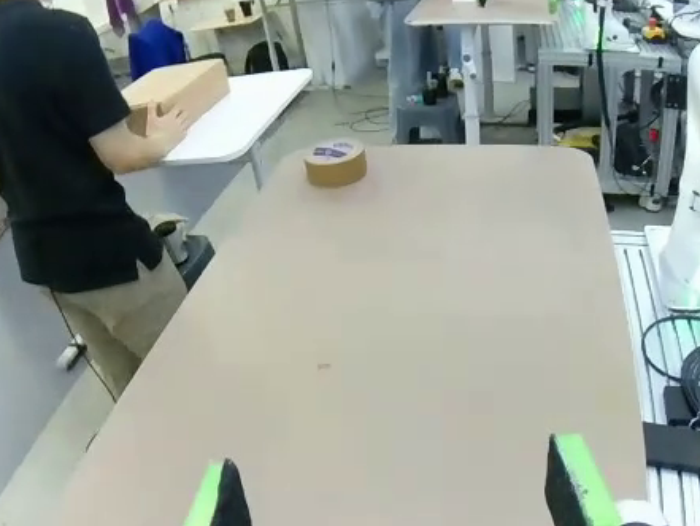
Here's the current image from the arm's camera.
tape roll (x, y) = (335, 159)
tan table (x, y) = (373, 367)
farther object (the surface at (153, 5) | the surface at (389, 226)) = The surface at (153, 5)
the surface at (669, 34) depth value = 2.417 meters
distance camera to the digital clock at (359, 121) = Not visible
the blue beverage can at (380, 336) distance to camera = Not found
